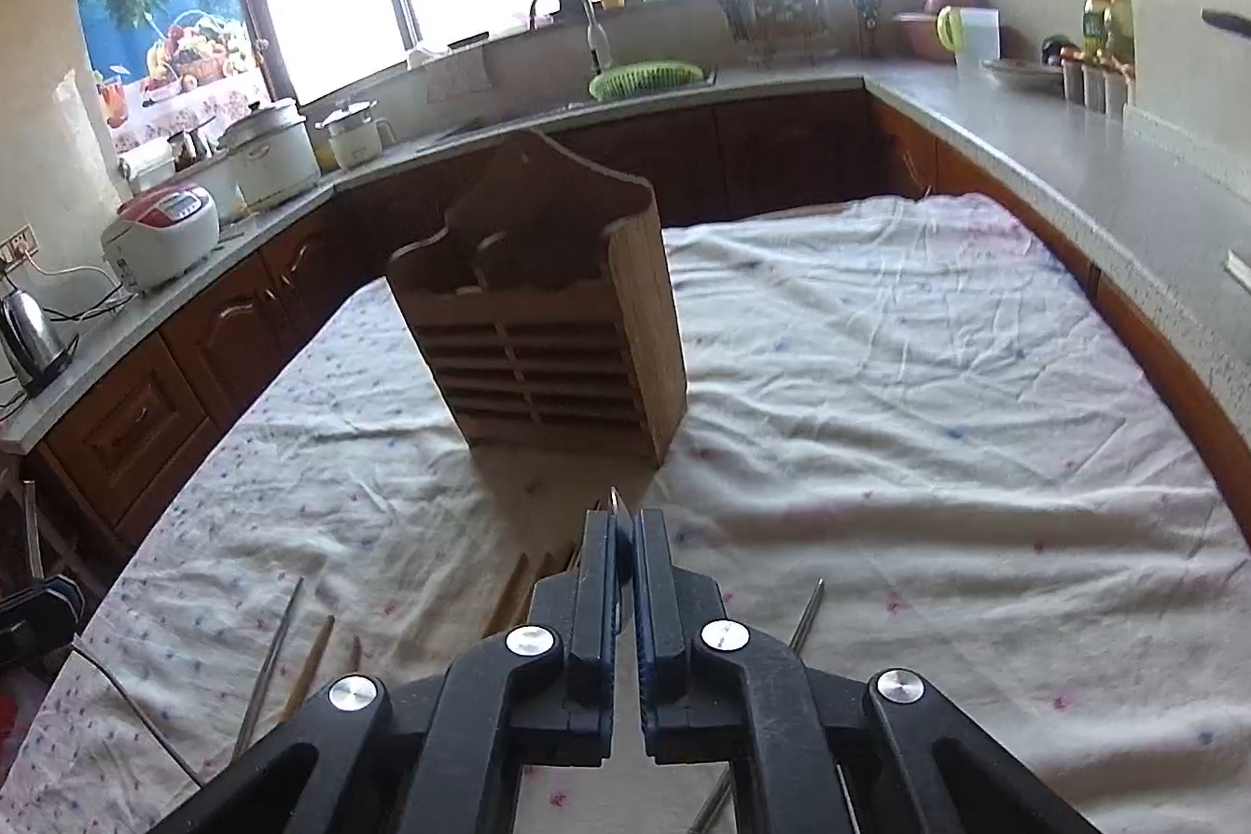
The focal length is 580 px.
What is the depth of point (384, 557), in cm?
30.8
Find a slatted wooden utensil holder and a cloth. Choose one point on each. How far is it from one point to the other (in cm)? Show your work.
Slatted wooden utensil holder: at (538, 312), depth: about 28.9 cm
Cloth: at (917, 421), depth: about 29.9 cm
Offset in the image plane: about 22.0 cm
Depth offset = 29.9 - 28.9 = 1.0 cm
Total distance = sqrt(offset in the image plane^2 + depth offset^2) = sqrt(22.0^2 + 1.0^2) = 22.0 cm
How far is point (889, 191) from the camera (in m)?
1.04
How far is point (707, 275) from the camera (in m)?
0.50
